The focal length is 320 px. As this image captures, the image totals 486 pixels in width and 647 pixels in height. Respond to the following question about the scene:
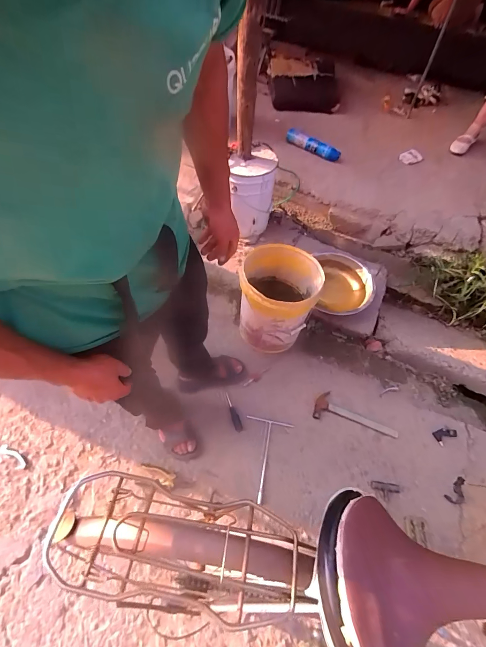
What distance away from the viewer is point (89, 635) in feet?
2.93

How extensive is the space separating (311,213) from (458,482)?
144.8 centimetres

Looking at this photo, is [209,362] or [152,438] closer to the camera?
[152,438]

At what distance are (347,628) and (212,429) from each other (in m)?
0.92

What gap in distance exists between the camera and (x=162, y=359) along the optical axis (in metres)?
1.24

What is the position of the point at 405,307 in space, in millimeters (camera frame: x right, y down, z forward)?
(966, -97, 1884)

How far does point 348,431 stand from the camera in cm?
126.6

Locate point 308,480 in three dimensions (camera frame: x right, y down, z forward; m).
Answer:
(0.238, 0.572, 1.154)

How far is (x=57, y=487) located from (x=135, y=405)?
36.8cm

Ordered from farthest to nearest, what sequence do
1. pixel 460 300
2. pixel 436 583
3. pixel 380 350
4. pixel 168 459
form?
1. pixel 460 300
2. pixel 380 350
3. pixel 168 459
4. pixel 436 583

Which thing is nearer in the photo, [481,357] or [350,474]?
[350,474]

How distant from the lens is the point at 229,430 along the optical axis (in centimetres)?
124.1

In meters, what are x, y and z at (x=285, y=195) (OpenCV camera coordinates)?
(0.244, -0.740, 1.844)

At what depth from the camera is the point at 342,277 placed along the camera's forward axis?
164.9 cm

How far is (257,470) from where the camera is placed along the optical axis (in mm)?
1161

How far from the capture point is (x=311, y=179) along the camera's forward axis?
1.82 m

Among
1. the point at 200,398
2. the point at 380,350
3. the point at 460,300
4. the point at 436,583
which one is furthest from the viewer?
the point at 460,300

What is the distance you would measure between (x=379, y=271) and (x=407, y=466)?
0.98 metres

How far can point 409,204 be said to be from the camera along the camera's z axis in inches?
70.40

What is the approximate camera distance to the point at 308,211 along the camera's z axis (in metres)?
1.85

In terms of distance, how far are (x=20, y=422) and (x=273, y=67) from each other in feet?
8.78

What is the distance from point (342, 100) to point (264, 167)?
1247 mm

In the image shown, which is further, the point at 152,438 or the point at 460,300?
the point at 460,300
